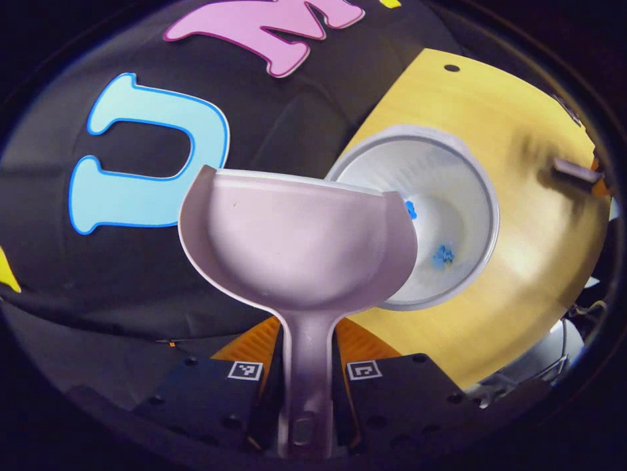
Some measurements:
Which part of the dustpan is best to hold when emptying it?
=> Its handle
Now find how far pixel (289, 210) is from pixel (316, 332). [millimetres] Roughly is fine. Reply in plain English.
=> That's roughly 96 millimeters.
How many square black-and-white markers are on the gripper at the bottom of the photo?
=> There are two square markers.
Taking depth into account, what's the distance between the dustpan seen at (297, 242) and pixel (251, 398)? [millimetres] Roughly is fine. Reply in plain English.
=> I get 114 millimeters.
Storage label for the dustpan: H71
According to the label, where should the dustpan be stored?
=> H71
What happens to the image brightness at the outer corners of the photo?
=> It darkens to black
